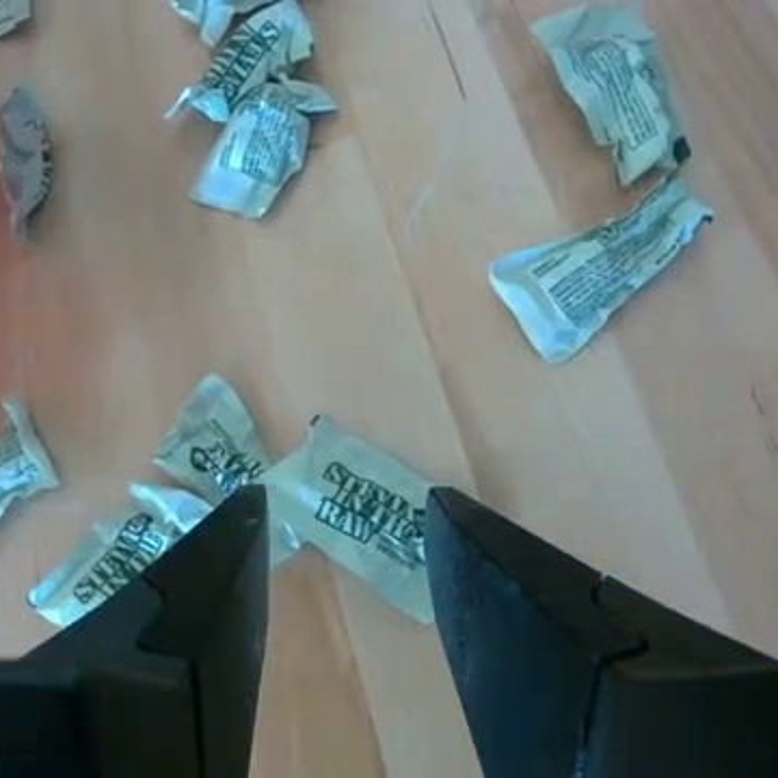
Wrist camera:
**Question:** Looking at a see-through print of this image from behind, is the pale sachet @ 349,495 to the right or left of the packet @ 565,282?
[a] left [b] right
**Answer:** b

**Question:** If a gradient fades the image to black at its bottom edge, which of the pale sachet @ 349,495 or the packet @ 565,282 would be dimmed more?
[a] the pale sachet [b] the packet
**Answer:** a

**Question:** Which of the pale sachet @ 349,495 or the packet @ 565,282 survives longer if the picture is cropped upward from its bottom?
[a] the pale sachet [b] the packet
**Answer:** b

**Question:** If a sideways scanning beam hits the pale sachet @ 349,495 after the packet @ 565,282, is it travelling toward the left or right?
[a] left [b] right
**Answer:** a

